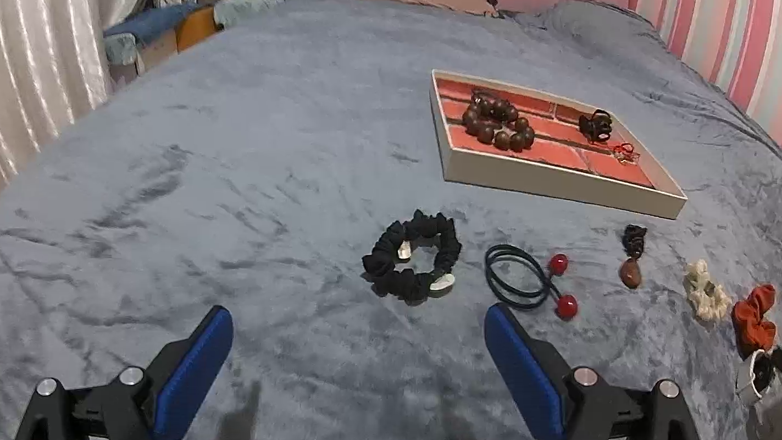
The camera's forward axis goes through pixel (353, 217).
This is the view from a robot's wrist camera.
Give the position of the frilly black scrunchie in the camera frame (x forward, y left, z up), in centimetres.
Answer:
(20.7, -3.1, -4.7)
